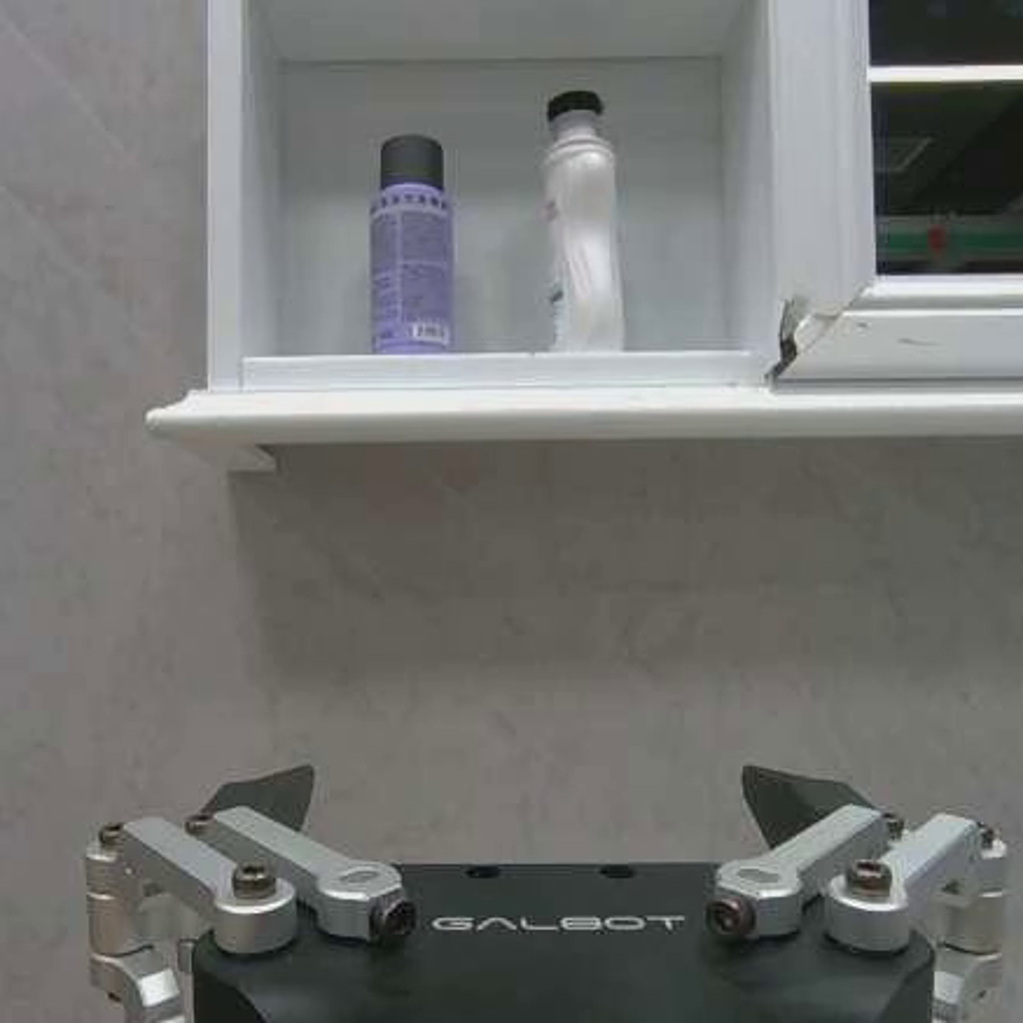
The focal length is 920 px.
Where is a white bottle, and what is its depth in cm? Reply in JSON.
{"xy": [580, 157], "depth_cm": 47.8}
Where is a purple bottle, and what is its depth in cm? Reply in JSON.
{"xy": [409, 211], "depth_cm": 46.9}
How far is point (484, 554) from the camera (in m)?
0.547
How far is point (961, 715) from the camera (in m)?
0.542
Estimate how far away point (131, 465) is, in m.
0.553
